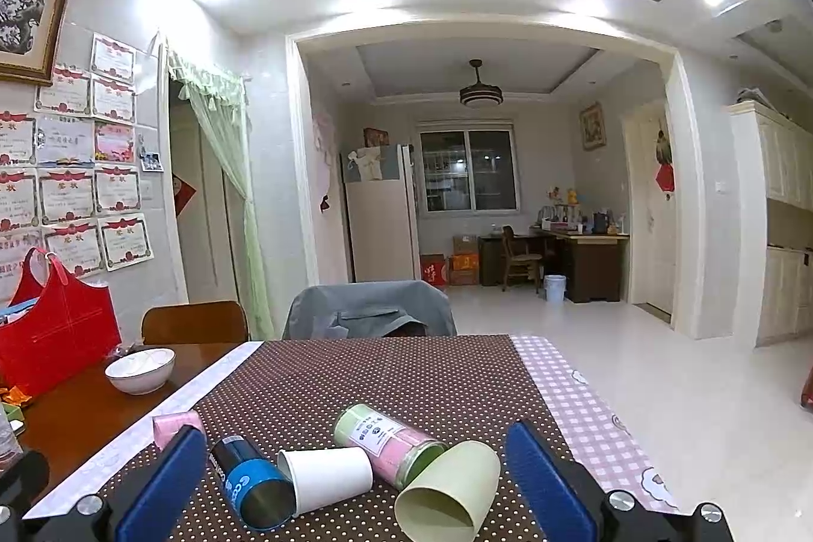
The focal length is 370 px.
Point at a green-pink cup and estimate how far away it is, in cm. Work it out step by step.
Position in the image: (385, 446)
Edges: (372, 468), (399, 422)
Span in the image = sqrt((399 - 372)^2 + (468 - 422)^2) = 53 px
Real span ≈ 5.8 cm
Depth = focal length * real span / span in the image = 370 * 5.8 / 53 = 40.5 cm
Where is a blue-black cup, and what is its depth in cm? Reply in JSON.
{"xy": [253, 482], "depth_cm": 32.0}
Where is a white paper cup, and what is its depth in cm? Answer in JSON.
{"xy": [328, 479], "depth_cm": 34.6}
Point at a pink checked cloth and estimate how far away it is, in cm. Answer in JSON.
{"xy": [602, 425], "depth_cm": 42.7}
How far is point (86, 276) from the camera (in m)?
1.067
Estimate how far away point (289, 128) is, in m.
2.305
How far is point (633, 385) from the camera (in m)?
1.724
